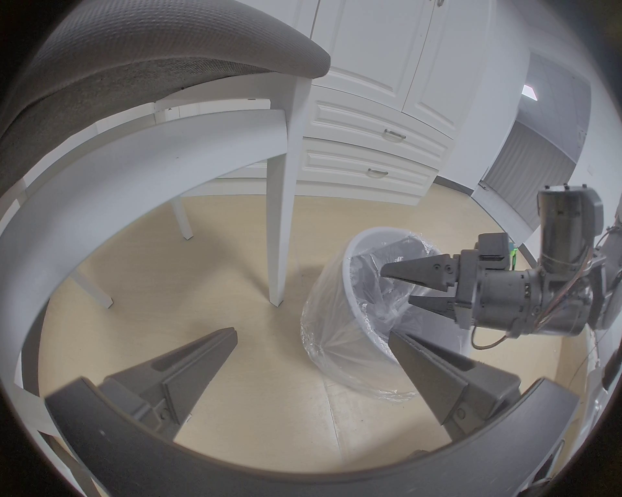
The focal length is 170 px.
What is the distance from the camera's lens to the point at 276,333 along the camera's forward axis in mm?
352

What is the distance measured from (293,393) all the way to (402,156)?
36.30 inches

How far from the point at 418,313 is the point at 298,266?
0.334 metres

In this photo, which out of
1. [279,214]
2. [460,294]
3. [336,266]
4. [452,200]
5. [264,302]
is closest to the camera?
[460,294]

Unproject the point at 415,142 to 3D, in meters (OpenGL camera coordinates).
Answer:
(0.466, 0.474, -0.589)

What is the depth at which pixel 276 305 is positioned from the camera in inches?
15.39

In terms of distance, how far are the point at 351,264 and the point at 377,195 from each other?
740 millimetres

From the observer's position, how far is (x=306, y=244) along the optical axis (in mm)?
555

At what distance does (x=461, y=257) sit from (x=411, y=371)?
10.2 centimetres

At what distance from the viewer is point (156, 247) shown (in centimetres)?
43.2

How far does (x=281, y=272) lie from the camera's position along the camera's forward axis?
0.958 feet

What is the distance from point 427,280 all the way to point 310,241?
45.9cm

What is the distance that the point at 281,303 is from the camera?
0.405 meters

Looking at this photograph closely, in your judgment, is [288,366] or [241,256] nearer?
[288,366]

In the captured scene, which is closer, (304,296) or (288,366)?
(288,366)

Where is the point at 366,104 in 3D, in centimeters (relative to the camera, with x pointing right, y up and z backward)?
(20.0, 51.4, -46.0)

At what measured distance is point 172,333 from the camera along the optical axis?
29.4cm

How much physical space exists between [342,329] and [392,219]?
0.733 m

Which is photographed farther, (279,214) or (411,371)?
(279,214)

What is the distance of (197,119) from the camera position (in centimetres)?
6.3

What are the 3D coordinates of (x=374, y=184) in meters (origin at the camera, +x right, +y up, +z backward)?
(0.312, 0.314, -0.758)

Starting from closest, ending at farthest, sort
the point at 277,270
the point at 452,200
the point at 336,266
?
the point at 336,266 → the point at 277,270 → the point at 452,200

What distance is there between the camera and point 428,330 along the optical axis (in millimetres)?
229
